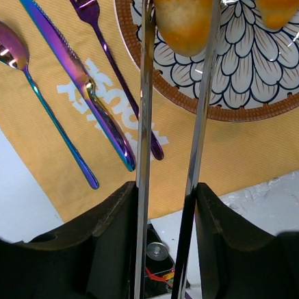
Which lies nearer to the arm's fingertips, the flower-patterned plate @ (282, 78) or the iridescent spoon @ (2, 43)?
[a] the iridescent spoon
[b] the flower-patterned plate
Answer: b
